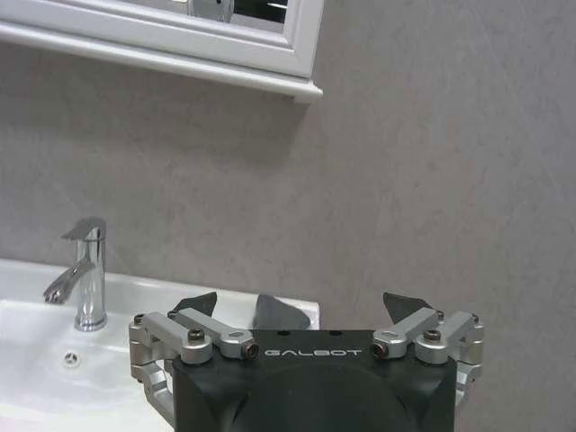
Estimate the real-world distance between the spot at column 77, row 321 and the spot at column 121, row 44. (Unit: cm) 45.2 centimetres
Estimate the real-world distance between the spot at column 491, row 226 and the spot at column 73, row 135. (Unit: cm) 78.7 centimetres
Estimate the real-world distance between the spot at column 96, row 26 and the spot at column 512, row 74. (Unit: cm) 66.4 centimetres
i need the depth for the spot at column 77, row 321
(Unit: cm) 59.8 centimetres
